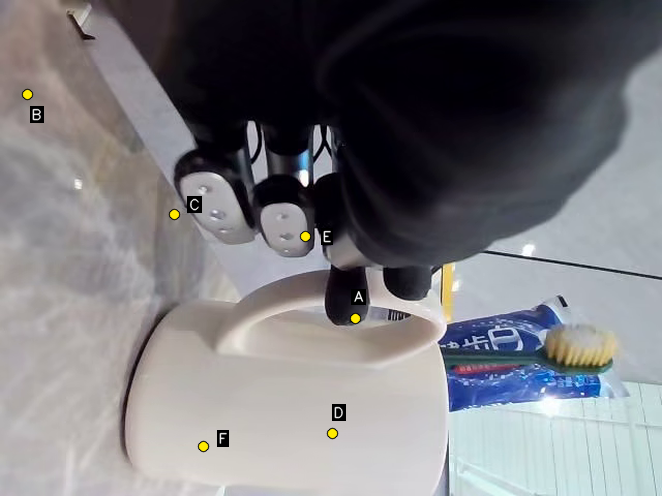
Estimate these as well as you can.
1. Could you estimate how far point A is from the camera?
11.8 centimetres
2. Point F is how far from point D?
6.3 centimetres
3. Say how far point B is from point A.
11.6 centimetres
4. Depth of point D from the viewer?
15.3 centimetres
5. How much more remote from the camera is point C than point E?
5.5 centimetres
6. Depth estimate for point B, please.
7.9 centimetres
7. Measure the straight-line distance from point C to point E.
9.4 centimetres
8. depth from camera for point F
15.1 centimetres
